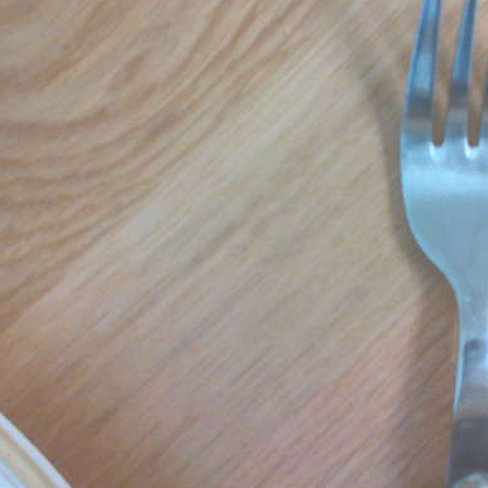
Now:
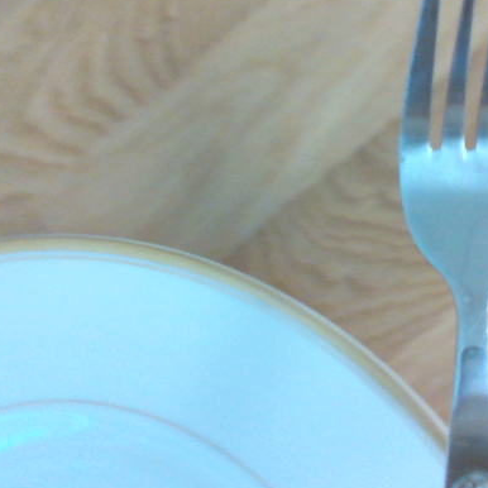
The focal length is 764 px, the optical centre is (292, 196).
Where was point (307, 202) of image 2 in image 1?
out of view
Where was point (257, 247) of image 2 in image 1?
out of view
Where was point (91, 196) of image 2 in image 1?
out of view
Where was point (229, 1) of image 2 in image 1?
out of view
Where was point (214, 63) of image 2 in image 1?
out of view
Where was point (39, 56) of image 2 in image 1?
out of view
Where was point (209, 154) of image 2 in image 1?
out of view
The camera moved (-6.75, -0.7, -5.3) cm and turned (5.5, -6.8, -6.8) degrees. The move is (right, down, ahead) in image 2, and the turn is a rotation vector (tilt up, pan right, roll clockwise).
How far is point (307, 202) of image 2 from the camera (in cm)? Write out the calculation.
Same point in image 1: out of view, so can't triangulate
Depth ≈ 22.0 cm
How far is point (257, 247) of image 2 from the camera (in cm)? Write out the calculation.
Same point in image 1: out of view, so can't triangulate
Depth ≈ 22.0 cm
